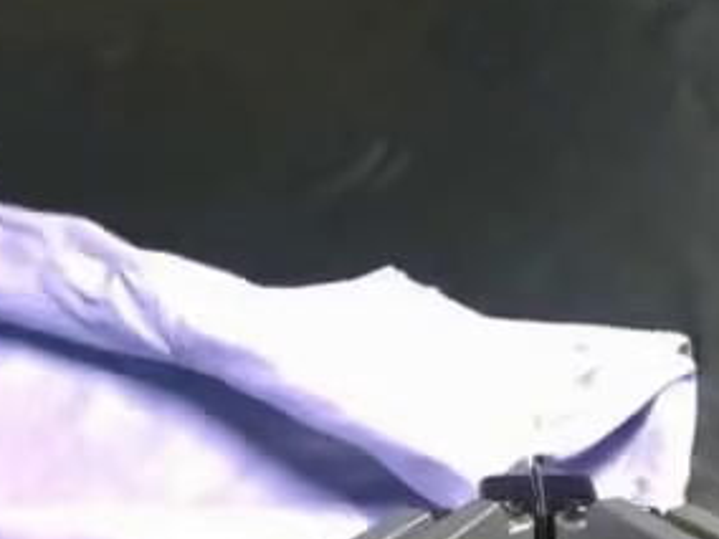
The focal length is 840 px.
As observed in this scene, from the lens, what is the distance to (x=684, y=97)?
0.417 m

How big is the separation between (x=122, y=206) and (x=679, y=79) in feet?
0.975

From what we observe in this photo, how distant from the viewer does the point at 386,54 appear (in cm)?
50.6

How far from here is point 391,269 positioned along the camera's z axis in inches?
14.51

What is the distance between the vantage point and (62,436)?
328mm

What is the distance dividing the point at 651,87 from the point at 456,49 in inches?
4.81

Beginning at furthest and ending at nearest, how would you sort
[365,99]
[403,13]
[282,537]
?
[403,13] > [365,99] > [282,537]

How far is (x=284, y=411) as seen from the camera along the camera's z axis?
0.311 m

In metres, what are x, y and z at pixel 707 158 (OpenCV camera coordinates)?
(0.166, -0.054, 0.379)

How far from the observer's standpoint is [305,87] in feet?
1.625

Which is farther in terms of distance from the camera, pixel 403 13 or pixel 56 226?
pixel 403 13

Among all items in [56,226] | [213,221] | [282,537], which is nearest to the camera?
[282,537]

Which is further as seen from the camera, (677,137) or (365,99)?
(365,99)

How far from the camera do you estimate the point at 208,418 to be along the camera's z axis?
0.318 m

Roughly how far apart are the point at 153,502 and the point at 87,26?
41.2 centimetres

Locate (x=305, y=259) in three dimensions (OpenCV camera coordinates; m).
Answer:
(-0.023, -0.004, 0.385)

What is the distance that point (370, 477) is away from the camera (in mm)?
290

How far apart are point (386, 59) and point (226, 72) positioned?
0.322 feet

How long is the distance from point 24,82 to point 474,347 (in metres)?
0.393

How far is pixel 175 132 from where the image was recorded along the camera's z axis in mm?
484

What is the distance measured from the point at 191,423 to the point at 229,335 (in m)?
0.044

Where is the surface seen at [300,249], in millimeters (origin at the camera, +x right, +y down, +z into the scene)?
(-25, -9, 390)

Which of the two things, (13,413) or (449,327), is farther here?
(13,413)
